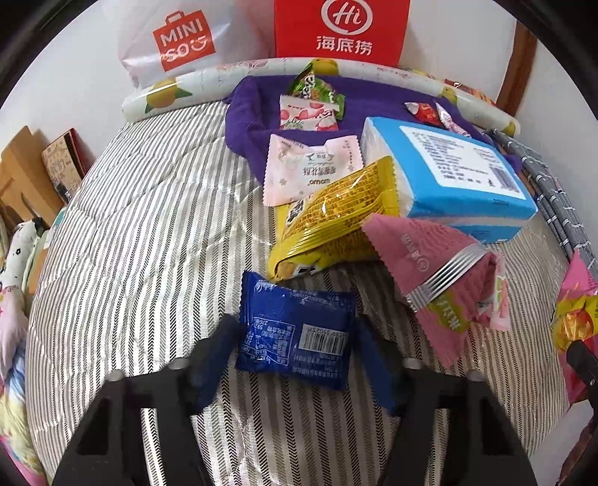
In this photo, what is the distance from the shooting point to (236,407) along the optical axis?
0.100 meters

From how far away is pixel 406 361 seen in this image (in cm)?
7.4

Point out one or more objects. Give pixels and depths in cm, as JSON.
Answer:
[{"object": "blue packet", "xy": [295, 337], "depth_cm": 10.3}]

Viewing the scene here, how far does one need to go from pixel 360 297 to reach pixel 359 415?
7.0cm

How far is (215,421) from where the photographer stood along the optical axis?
9.5 centimetres

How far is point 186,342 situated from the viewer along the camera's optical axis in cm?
11.7

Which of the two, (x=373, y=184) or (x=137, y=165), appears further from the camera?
(x=137, y=165)

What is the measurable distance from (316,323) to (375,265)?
0.209ft

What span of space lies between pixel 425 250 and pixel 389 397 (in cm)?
6.5

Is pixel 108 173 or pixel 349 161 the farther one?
pixel 108 173

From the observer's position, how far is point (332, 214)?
111 mm

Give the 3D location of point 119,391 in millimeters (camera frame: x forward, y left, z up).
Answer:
(50, 59, -45)

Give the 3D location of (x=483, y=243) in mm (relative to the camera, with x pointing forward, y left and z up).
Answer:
(153, -167, 14)

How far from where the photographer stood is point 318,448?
9.0 cm

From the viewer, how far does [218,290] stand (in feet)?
0.439

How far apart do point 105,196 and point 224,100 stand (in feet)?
0.730

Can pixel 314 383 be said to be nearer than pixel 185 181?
Yes

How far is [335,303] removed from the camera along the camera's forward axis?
11.0 cm
